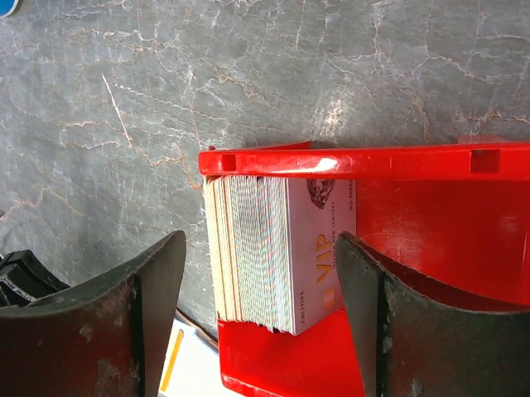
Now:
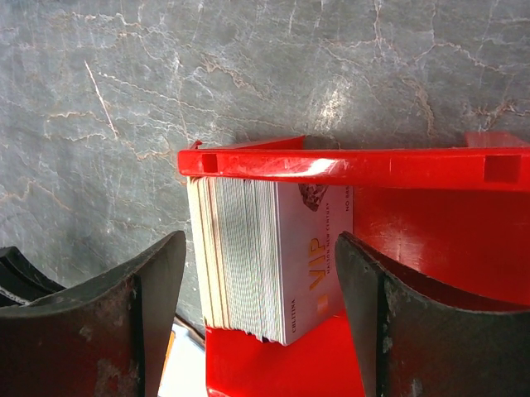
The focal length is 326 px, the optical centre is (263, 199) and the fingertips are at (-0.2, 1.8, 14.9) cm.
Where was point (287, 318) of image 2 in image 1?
[297, 309]
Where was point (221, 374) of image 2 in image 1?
[234, 363]
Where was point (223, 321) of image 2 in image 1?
[235, 314]
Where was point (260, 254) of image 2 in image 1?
[271, 249]
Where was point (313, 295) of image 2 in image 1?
[320, 288]
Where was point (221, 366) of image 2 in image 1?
[234, 356]
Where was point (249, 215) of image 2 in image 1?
[261, 212]
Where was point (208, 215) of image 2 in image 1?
[222, 213]
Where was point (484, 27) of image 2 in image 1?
[472, 43]
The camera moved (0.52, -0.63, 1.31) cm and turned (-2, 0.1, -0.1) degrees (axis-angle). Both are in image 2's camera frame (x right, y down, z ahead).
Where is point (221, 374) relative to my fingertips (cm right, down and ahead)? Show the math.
Match in image 1: (234, 363)
Lens distortion: small
Corrected for the turn = (234, 363) rotated by (2, -0.1, 0.1) degrees = (234, 349)
Parallax in y = 349 − 374 = -25 px
Pixels from centre = 349 − 199 = 150 px
Depth = (focal length × move down − pixels from centre × move ahead) ÷ parallax = (326 × (-0.63) − 150 × 1.31) ÷ (-25) = (-205.38 − 196.5) ÷ (-25) = -401.88 ÷ (-25) = 16.1 cm
Right of the camera = (x − centre x) × depth ÷ focal length = (221 − 263) × 16.1 ÷ 326 = -2.1 cm
Down from the camera = (y − centre y) × depth ÷ focal length = (374 − 199) × 16.1 ÷ 326 = 8.6 cm
From the fingertips = (right, down, depth) − fingertips = (-2.1, 8.6, 16.1) − (-0.2, 1.8, 14.9) = (-1.9, 6.8, 1.2) cm
Would closing now pinch that exact spot? no
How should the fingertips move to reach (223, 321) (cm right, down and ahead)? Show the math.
Match in image 1: (235, 314)
Lens distortion: small
Corrected for the turn = (235, 314) rotated by (2, -0.1, 0.1) degrees = (235, 301)
Parallax in y = 301 − 321 = -20 px
Pixels from centre = 301 − 199 = 102 px
Depth = (focal length × move down − pixels from centre × move ahead) ÷ parallax = (326 × (-0.63) − 102 × 1.31) ÷ (-20) = (-205.38 − 133.62) ÷ (-20) = -339 ÷ (-20) = 16.9 cm
Right of the camera = (x − centre x) × depth ÷ focal length = (223 − 263) × 16.9 ÷ 326 = -2.1 cm
Down from the camera = (y − centre y) × depth ÷ focal length = (321 − 199) × 16.9 ÷ 326 = 6.3 cm
From the fingertips = (right, down, depth) − fingertips = (-2.1, 6.3, 16.9) − (-0.2, 1.8, 14.9) = (-1.9, 4.5, 2.0) cm
Would closing now pinch that exact spot? no
